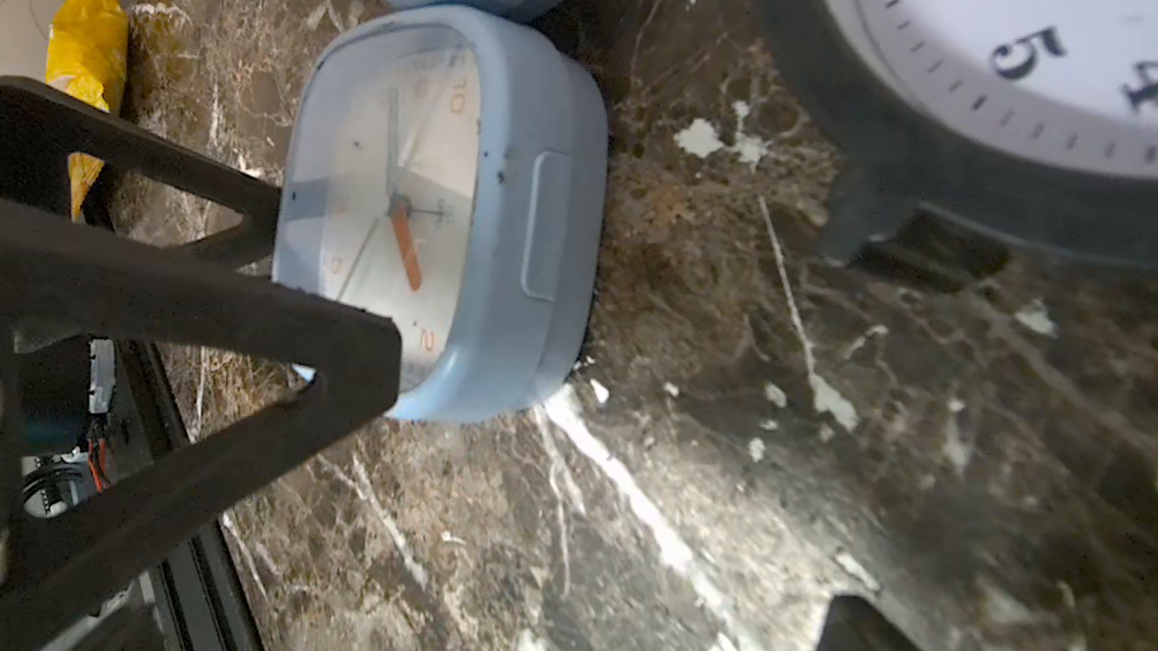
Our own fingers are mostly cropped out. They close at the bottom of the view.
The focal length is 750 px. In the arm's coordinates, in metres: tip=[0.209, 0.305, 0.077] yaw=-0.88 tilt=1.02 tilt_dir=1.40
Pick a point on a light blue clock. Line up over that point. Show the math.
Light blue clock: pixel (450, 138)
Spot straight below the gripper: (755, 569)
Error right in the picture ≈ -0.052 m
Error up in the picture ≈ 0.083 m
Picture right, in the arm's axes = (cos(yaw), sin(yaw)) = (cos(-0.88), sin(-0.88)) = (0.637, -0.771)
Picture up, in the arm's axes = (-sin(yaw), cos(yaw)) = (0.771, 0.637)
Move = error right × picture right + error up × picture up = -0.052 × (0.637, -0.771) + 0.083 × (0.771, 0.637) = (0.031, 0.093) m
Target = tip + move = (0.209, 0.305) + (0.031, 0.093) = (0.240, 0.398) m
Distance to move = √(0.031² + 0.093²) = 0.098 m
Lined up already (within 0.02 m)? 0.098 ≥ 0.02, so no
